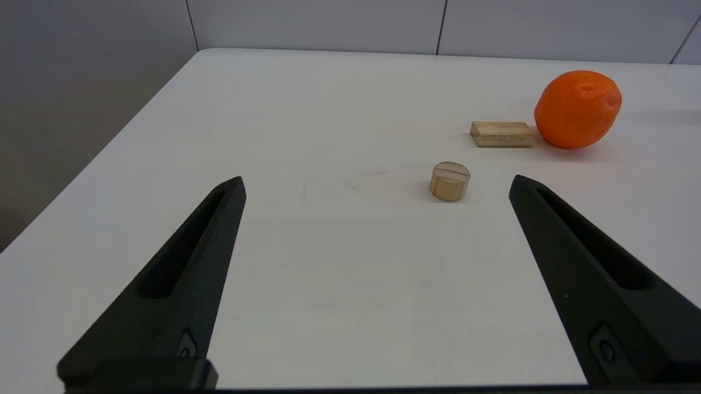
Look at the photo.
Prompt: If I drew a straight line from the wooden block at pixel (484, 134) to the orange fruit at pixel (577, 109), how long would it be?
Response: ~87 mm

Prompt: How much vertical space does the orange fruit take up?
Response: ~72 mm

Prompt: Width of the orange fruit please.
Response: ~70 mm

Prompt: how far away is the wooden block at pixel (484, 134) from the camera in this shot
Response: ~366 mm

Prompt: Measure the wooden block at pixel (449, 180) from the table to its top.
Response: ~21 mm

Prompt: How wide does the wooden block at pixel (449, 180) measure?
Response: ~29 mm

